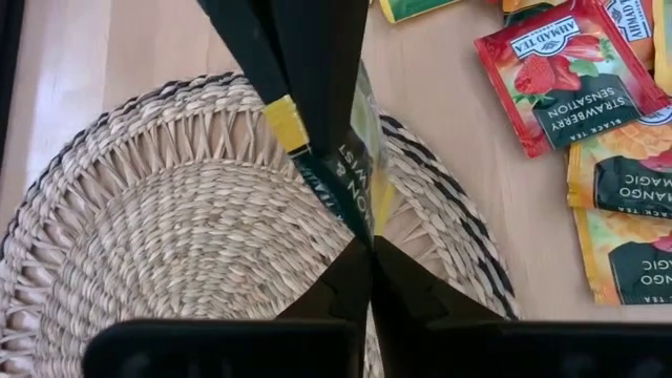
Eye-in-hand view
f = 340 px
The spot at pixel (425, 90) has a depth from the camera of 20 centimetres.
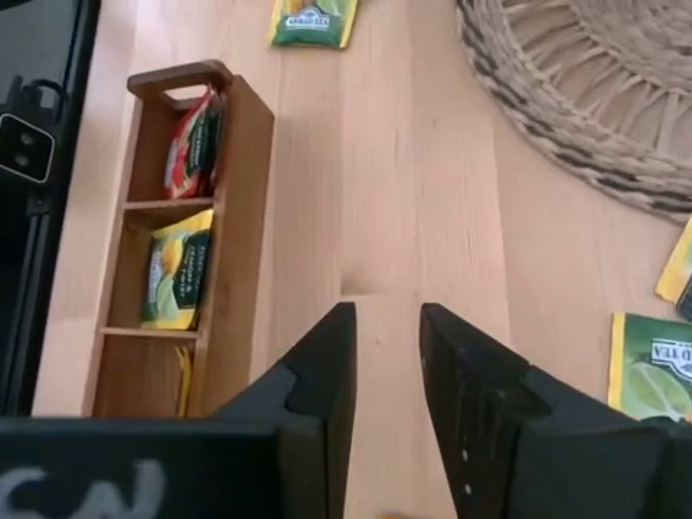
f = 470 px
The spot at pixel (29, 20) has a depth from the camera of 45 centimetres.
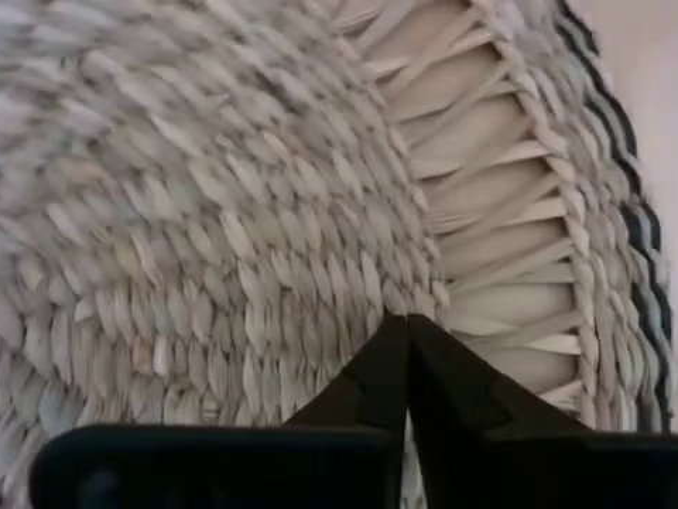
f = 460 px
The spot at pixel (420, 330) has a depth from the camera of 9 centimetres.
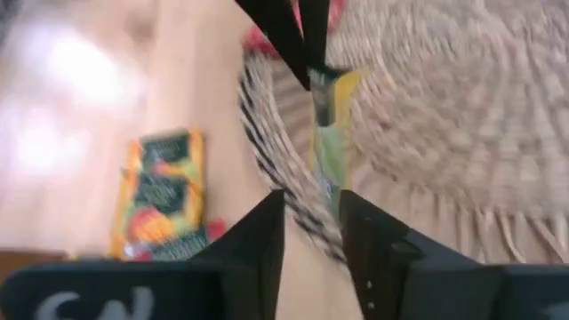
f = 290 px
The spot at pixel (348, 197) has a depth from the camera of 10 centimetres.
